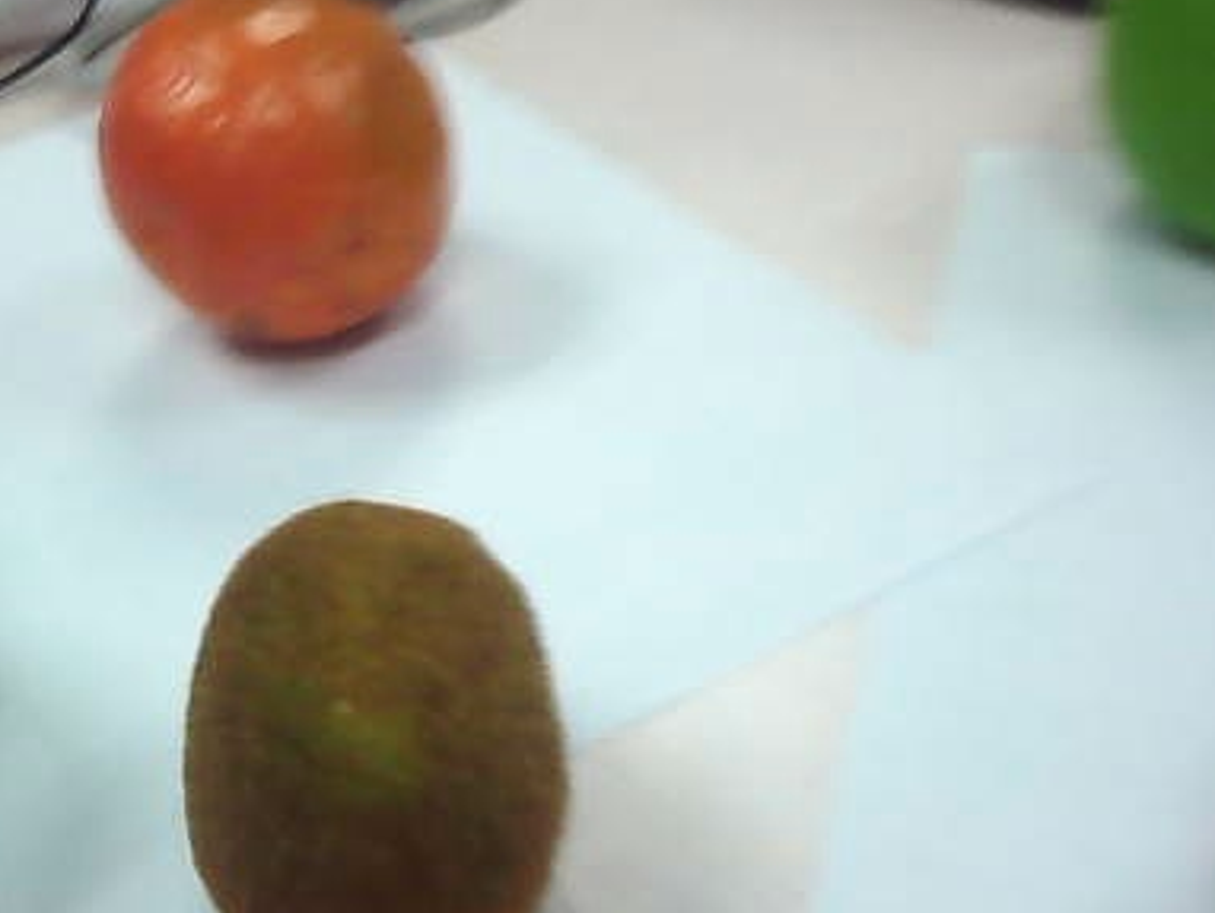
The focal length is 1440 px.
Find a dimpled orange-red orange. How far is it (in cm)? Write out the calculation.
Pixel: (275, 135)
Edges: (116, 212), (436, 105)
Size in the image = sqrt((436 - 116)**2 + (212 - 105)**2) = 337 px
Real size ~ 7.1 cm
Distance from the camera = focal length * real size / size in the image = 1440 * 7.1 / 337 = 30.3 cm
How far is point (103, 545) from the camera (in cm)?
29.3
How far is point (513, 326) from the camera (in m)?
0.331
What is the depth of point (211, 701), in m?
0.191
